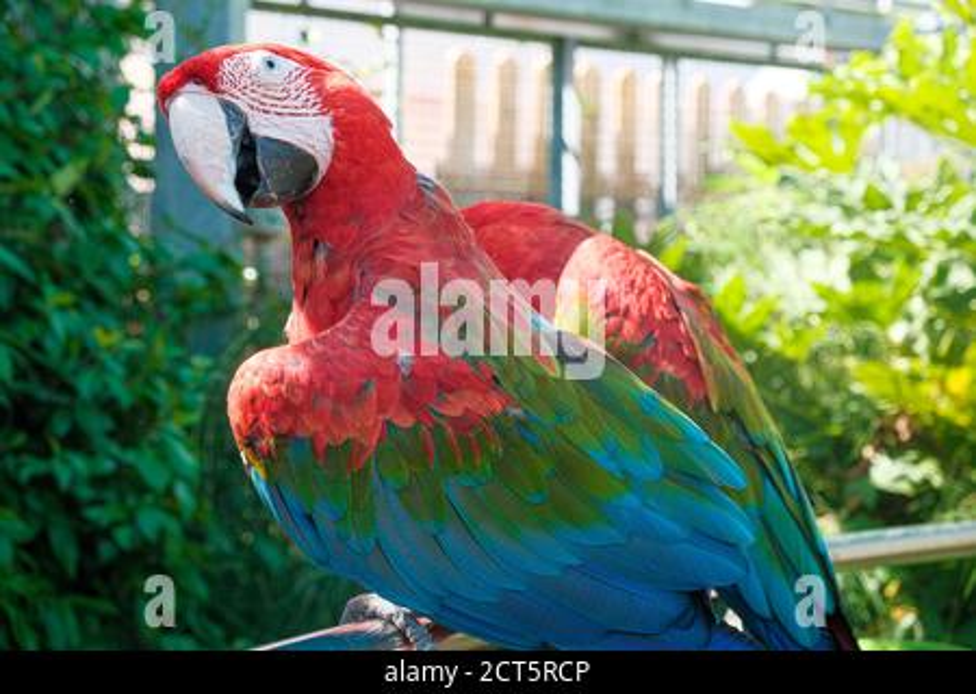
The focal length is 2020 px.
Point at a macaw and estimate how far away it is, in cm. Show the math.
Position in the image: (465, 428)
Endpoints: (159, 96), (836, 643)
Span in pixels = sqrt((836 - 159)^2 + (643 - 96)^2) = 870 px
Physical span ≈ 50.0 cm
Depth = focal length * physical span / span in pixels = 2020 * 50.0 / 870 = 116.1 cm
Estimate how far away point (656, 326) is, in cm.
130.1
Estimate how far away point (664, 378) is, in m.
1.298
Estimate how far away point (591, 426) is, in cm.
115.8
